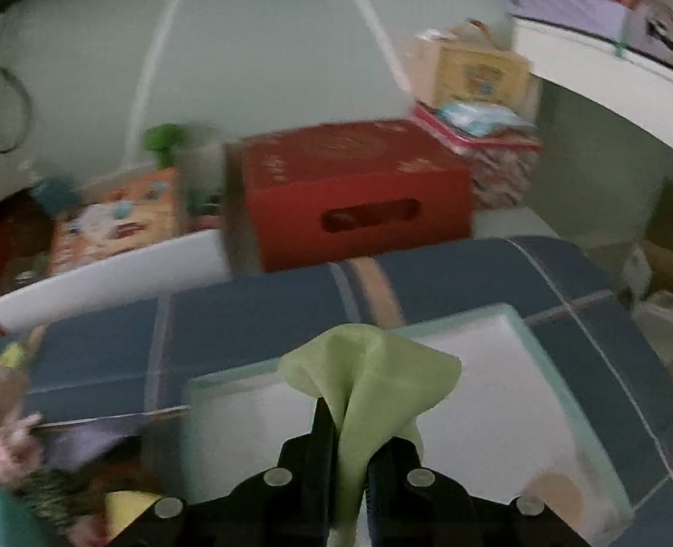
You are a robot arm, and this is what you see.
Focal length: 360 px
**Question:** i need the depth for the point at (211, 516)
(in cm) Just the number.
**Answer:** 6.1

**Question:** Work out whether the point at (492, 25) or the point at (479, 298) is the more distant one.
**Answer:** point at (492, 25)

**Question:** Estimate how far from the lens the point at (86, 357) is. (in cm) Just the number.
**Answer:** 31.5

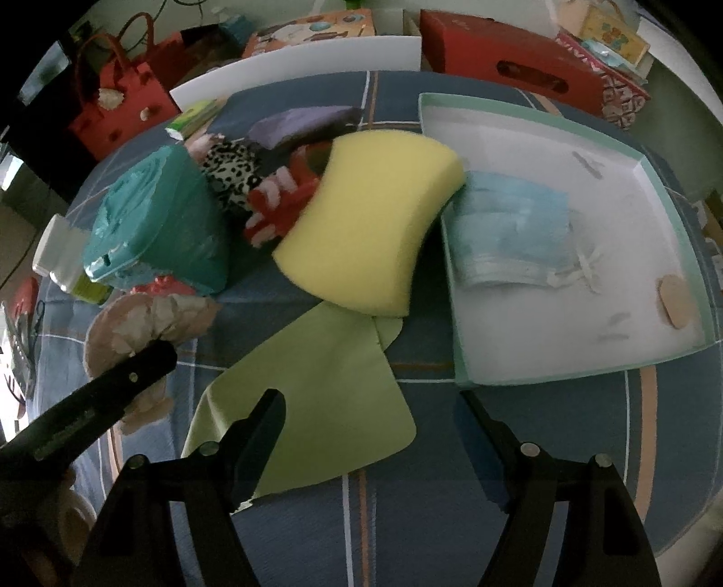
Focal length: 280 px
**Question:** i need the depth for the point at (470, 104)
(in cm) Just the number.
**Answer:** 17.9

**Question:** Work out whether the point at (508, 360) or the point at (373, 267) is the more distant one.
**Answer:** point at (508, 360)

**Question:** Estimate how far from the lens the point at (301, 451) is. (in cm) Just the number.
**Answer:** 13.8

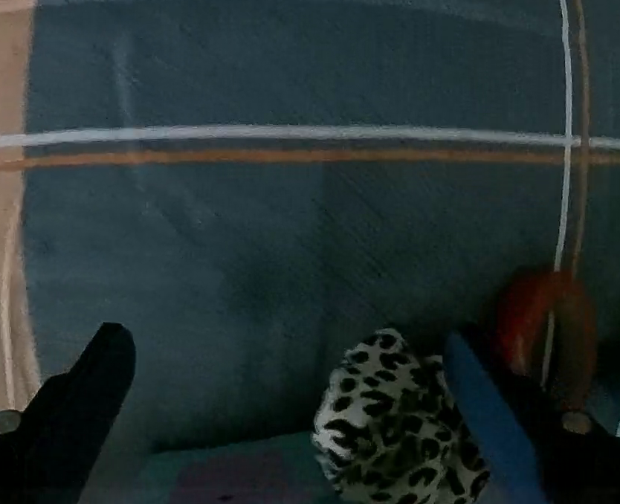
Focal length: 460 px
**Question:** i need the depth for the point at (148, 62)
(in cm) Just the number.
**Answer:** 12.0

**Question:** Estimate how far from the lens the point at (363, 173) is. (in cm) Just the number.
**Answer:** 13.7

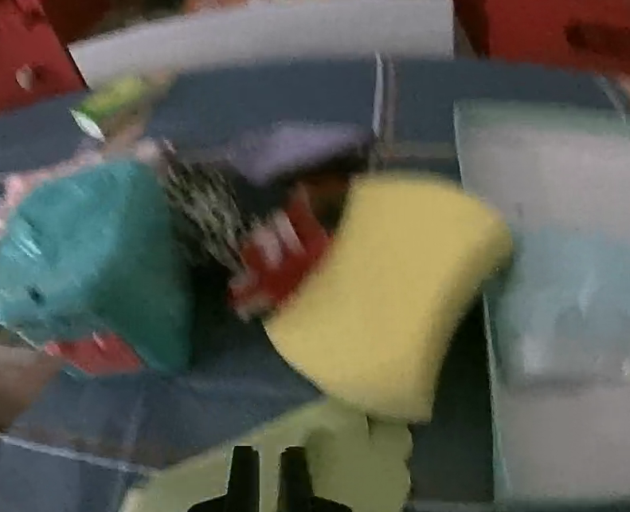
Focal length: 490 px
**Question:** i need the depth for the point at (428, 105)
(in cm) Just the number.
**Answer:** 35.1

**Question:** Estimate how far from the lens the point at (530, 320) is. (in cm) Just the number.
**Answer:** 19.0

